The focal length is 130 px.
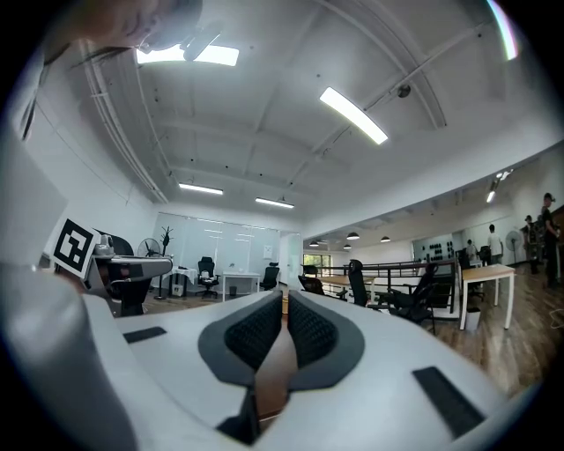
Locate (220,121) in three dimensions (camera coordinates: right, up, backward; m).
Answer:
(-1.351, 2.176, -2.182)

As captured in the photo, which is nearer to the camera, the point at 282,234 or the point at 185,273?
the point at 185,273

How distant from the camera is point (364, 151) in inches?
107.60

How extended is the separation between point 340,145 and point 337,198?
1.563 meters

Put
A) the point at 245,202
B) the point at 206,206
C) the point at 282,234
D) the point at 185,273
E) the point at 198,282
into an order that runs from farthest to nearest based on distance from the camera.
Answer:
the point at 282,234
the point at 245,202
the point at 206,206
the point at 198,282
the point at 185,273

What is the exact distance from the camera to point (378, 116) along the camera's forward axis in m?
1.789

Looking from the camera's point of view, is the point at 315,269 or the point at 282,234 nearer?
the point at 315,269

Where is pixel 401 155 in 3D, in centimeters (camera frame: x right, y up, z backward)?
(248.6, 153.2, -211.8)

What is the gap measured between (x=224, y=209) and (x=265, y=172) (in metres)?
1.888

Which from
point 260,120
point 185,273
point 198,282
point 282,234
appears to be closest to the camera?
point 260,120

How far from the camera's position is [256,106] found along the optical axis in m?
1.921

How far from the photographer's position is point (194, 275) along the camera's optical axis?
9.896 ft

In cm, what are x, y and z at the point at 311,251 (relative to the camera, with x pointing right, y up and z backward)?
(113.6, -110.5, -575.6)

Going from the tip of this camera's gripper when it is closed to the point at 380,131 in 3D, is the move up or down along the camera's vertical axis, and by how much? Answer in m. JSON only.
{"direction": "up", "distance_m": 1.374}

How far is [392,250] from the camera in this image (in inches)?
182.49

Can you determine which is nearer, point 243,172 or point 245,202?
point 243,172

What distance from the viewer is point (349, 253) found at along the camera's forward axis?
553.3 centimetres

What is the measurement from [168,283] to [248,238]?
9.185 feet

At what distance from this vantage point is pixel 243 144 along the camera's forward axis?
2803 mm

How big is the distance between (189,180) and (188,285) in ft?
10.840

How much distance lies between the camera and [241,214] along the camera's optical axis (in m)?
4.509

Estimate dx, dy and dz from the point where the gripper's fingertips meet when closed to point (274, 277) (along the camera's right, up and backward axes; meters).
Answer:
(-0.341, -1.537, -3.840)

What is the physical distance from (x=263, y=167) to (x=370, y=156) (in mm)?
2907

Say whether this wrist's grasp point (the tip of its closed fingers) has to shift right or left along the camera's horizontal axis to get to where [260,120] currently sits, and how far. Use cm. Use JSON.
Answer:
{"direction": "left", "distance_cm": 48.8}

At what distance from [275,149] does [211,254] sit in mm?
3519

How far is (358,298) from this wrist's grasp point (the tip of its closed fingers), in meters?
1.778

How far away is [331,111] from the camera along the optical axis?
1943 mm
